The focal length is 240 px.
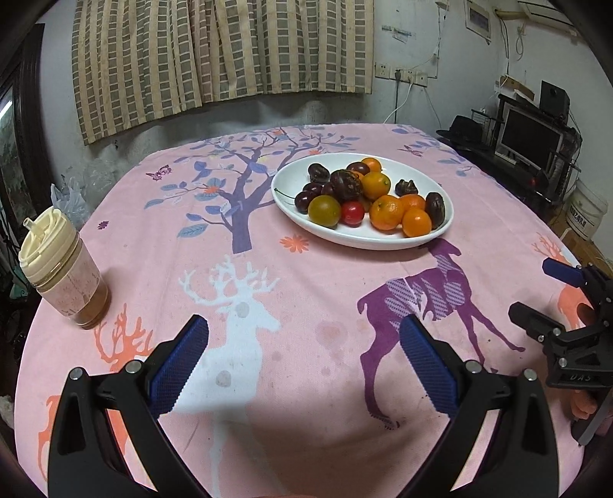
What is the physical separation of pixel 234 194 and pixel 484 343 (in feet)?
1.261

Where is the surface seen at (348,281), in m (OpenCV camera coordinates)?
(0.044, 0.028, 0.225)

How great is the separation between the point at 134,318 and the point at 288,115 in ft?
3.574

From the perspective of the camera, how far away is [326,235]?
0.773ft

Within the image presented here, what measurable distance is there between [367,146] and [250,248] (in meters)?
0.432

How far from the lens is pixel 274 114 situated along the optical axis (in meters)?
0.979

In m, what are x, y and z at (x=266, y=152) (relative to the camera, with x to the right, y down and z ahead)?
(-0.079, -0.216, 0.477)

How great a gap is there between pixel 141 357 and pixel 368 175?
31.4 cm

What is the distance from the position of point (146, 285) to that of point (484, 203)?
53.7 cm

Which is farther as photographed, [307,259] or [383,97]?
[383,97]

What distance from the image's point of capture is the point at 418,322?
9.6cm

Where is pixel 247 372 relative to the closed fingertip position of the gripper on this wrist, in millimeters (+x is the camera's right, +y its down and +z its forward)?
(-43, 58, 30)

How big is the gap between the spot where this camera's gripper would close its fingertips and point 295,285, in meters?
0.093

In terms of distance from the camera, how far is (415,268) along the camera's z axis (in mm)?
235

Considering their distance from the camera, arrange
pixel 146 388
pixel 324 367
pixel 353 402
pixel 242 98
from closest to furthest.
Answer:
pixel 146 388, pixel 353 402, pixel 324 367, pixel 242 98

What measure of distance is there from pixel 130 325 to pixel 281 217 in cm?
22.3

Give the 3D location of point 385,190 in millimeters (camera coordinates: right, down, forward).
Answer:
(100, -74, 265)

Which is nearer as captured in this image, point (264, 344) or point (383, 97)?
point (264, 344)

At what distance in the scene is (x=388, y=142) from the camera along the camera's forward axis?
1.837ft

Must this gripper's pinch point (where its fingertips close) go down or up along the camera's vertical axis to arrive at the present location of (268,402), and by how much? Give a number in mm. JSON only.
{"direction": "down", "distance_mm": 73}

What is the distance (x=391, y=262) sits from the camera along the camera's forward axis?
0.242 metres

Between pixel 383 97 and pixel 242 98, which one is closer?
pixel 242 98

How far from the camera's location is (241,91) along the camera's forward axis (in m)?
0.785

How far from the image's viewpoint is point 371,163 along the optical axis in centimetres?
36.0

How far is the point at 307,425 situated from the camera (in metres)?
0.130

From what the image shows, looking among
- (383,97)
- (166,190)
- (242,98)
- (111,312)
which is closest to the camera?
(111,312)

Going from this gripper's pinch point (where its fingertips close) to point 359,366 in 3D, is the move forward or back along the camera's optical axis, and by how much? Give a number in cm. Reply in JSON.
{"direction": "forward", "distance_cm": 3.4}
